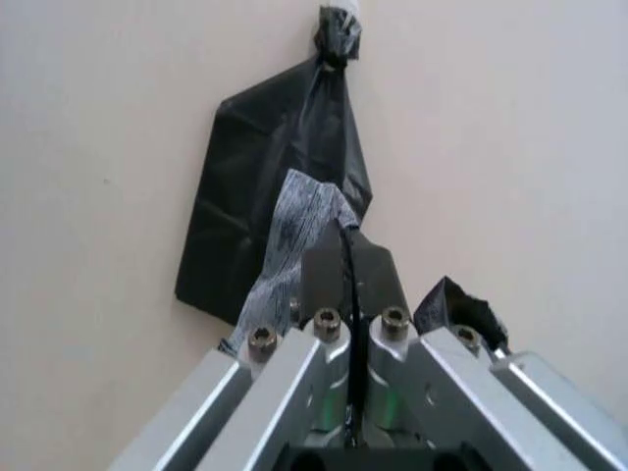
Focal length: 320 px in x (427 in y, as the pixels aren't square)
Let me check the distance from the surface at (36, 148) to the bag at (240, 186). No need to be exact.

27 cm.

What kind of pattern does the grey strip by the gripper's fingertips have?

It has a streaky pattern of fine dark and light grey lines.

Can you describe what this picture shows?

A metal robot gripper is over a pale surface with a grey streaky strip at its fingertips, a black plastic sheet bunched at the top, and a smaller crumpled black item to the right.

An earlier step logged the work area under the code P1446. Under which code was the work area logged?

The work area was logged under the code P1446.

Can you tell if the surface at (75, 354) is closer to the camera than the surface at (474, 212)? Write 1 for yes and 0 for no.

1

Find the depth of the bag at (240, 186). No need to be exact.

49 cm.

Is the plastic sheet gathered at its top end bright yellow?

No, the plastic sheet gathered at its top end is black.

